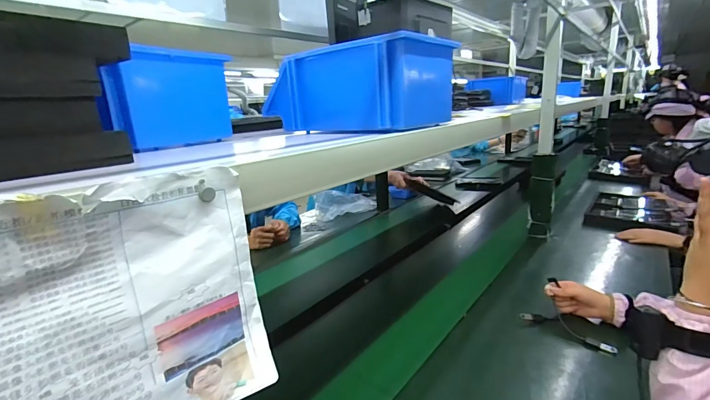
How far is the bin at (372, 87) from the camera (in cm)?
67.6
